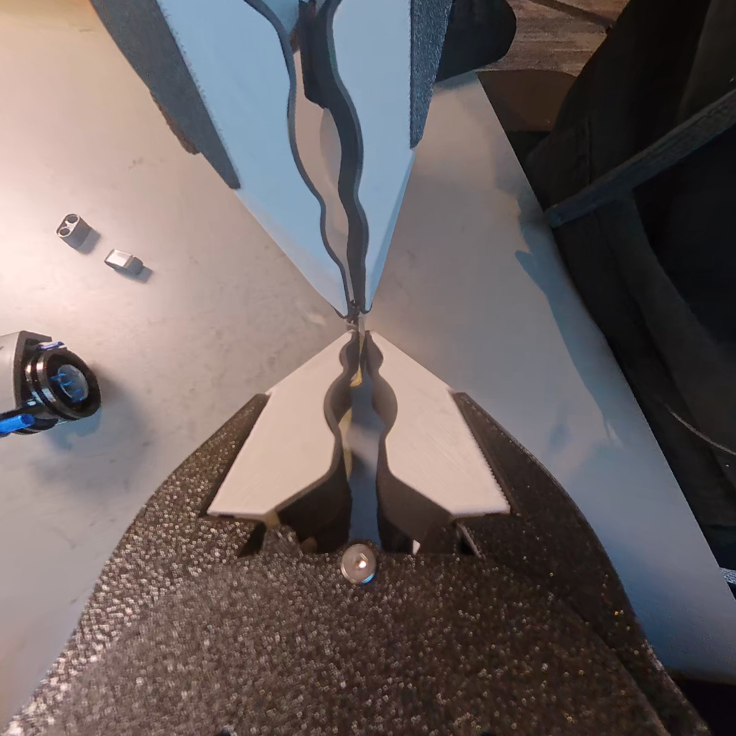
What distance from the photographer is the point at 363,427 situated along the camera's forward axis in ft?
0.504

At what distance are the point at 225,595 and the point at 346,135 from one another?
0.128m

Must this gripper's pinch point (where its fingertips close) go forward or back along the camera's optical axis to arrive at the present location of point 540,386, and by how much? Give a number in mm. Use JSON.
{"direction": "forward", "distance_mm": 20}

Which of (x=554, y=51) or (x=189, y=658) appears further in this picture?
(x=554, y=51)

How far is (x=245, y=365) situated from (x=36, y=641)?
0.125m

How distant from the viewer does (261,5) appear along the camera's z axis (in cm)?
7.5

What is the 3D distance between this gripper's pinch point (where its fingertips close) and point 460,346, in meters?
0.057

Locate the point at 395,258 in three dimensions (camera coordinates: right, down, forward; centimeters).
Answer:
(1.7, -6.6, 18.7)

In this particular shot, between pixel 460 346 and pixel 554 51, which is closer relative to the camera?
pixel 460 346

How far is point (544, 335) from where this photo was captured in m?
0.184

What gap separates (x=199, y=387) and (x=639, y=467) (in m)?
0.231

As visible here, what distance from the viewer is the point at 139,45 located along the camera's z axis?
72 millimetres

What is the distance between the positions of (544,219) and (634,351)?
0.341 feet

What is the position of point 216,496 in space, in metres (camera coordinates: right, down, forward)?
(-0.033, 0.028, 0.067)

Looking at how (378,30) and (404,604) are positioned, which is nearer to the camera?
(404,604)

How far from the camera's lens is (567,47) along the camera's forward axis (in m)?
1.510

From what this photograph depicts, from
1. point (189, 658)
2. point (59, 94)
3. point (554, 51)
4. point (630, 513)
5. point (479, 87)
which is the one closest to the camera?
point (189, 658)

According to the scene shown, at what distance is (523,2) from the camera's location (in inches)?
61.96

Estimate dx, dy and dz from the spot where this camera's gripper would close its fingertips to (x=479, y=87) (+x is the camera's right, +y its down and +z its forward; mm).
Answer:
(89, -210, 94)

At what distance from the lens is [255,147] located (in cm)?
9.0

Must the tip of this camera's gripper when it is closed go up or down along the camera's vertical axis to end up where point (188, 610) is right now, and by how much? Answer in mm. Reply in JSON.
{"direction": "down", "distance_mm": 51}

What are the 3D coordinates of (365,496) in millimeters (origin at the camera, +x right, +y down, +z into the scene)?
(-1, 60, 144)

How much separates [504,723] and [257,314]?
0.539ft

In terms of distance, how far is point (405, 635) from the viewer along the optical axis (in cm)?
4.4

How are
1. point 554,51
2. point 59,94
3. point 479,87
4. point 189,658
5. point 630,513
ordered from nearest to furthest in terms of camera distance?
point 189,658 → point 630,513 → point 59,94 → point 479,87 → point 554,51

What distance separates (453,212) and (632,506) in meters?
0.196

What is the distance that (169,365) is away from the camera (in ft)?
0.494
